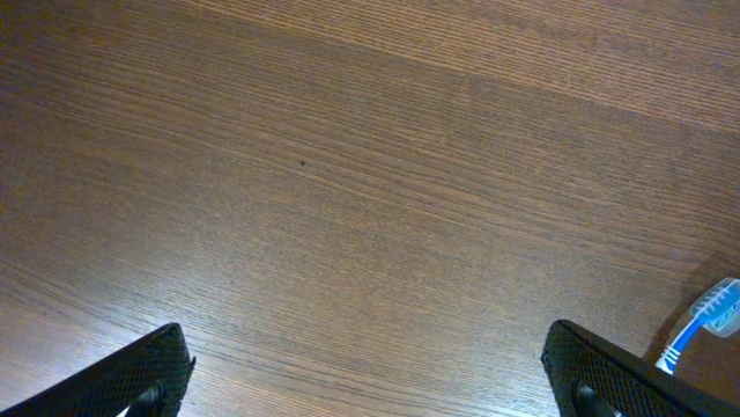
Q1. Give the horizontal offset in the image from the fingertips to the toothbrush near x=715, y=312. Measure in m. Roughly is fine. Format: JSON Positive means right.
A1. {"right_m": 0.23}

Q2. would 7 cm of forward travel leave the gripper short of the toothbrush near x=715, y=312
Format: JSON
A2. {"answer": true}

